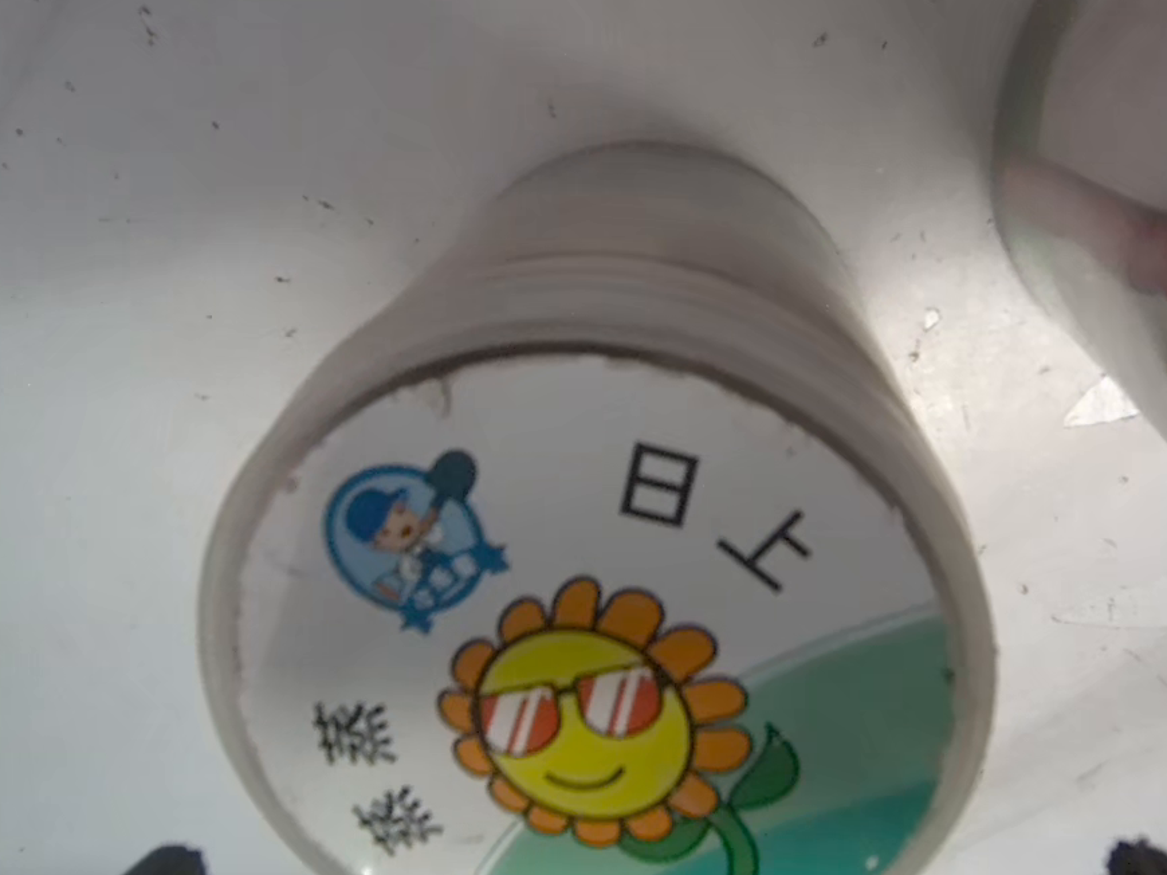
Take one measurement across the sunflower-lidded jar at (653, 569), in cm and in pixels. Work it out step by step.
True span ≈ 8.0 cm
Edge pixels: (237, 769), (923, 441)
Span in pixels = √((923 − 237)² + (769 − 441)²) = 760 px
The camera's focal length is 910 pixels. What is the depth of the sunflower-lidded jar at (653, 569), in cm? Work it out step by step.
Depth = focal length × true span ÷ span in pixels = 910 × 8.0 ÷ 760 = 9.6 cm
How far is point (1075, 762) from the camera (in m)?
0.203
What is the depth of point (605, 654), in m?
0.091
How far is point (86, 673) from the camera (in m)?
0.208
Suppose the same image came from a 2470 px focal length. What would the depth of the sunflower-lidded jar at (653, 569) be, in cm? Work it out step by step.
Depth = focal length × true span ÷ span in pixels = 2470 × 8.0 ÷ 760 = 26.0 cm
